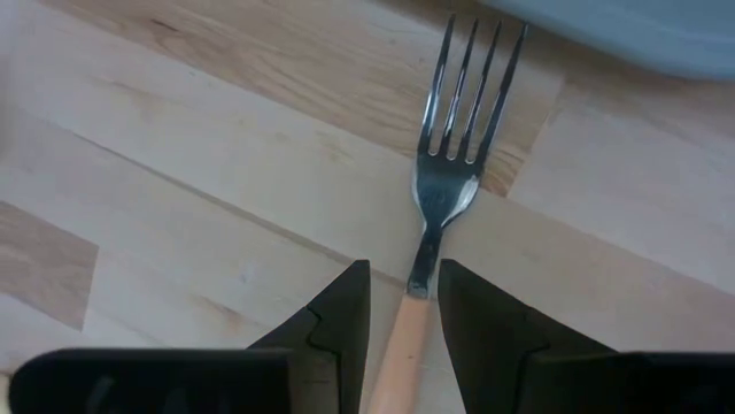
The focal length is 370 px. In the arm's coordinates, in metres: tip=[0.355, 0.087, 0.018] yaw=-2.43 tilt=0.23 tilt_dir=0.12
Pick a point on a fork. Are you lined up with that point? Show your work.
Fork: pixel (442, 173)
Going straight down, the gripper lands at: (413, 240)
Error right in the image ~ 0.010 m
Error up in the image ~ 0.025 m
Image right, in the arm's axes = (cos(yaw), sin(yaw)) = (cos(-2.43), sin(-2.43)) = (-0.757, -0.653)
Image up, in the arm's axes = (-sin(yaw), cos(yaw)) = (0.653, -0.757)
Move = error right * image right + error up * image up = 0.010 * (-0.757, -0.653) + 0.025 * (0.653, -0.757) = (0.009, -0.025) m
New position = tip + move = (0.355, 0.087) + (0.009, -0.025) = (0.364, 0.062) m
Length of the move = sqrt(0.009**2 + (-0.025)**2) = 0.027 m
Lined up (within 0.02 m)? 0.027 >= 0.02, so no
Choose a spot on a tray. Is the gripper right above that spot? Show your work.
Tray: pixel (643, 33)
Going straight down, the gripper lands at: (413, 240)
Error right in the image ~ 0.057 m
Error up in the image ~ 0.064 m
Image right, in the arm's axes = (cos(yaw), sin(yaw)) = (cos(-2.43), sin(-2.43)) = (-0.757, -0.653)
Image up, in the arm's axes = (-sin(yaw), cos(yaw)) = (0.653, -0.757)
Move = error right * image right + error up * image up = 0.057 * (-0.757, -0.653) + 0.064 * (0.653, -0.757) = (-0.001, -0.086) m
New position = tip + move = (0.355, 0.087) + (-0.001, -0.086) = (0.354, 0.001) m
Length of the move = sqrt((-0.001)**2 + (-0.086)**2) = 0.086 m
Lined up (within 0.02 m)? 0.086 >= 0.02, so no
